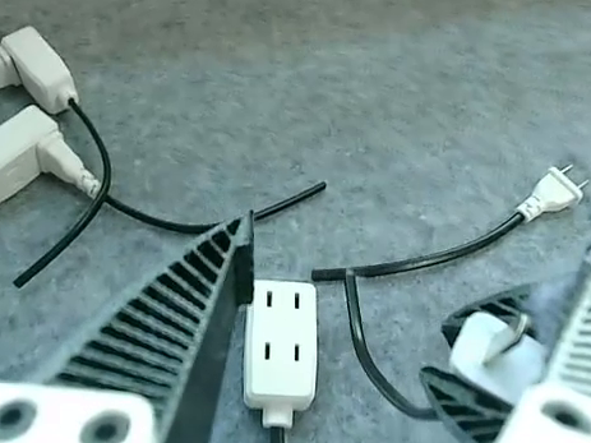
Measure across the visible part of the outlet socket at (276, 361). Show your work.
Actual size ≈ 3.2 cm
Edge pixels: (243, 361), (317, 361)
Apparent size = 317 - 243 = 74 px
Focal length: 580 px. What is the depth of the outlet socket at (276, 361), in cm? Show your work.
Depth = focal length × actual size / apparent size = 580 × 3.2 / 74 = 25.1 cm
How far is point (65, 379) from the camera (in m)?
0.080
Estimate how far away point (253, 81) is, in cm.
37.7
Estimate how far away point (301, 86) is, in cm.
37.8
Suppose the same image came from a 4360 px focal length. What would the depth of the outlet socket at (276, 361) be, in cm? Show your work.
Depth = focal length × actual size / apparent size = 4360 × 3.2 / 74 = 188.5 cm
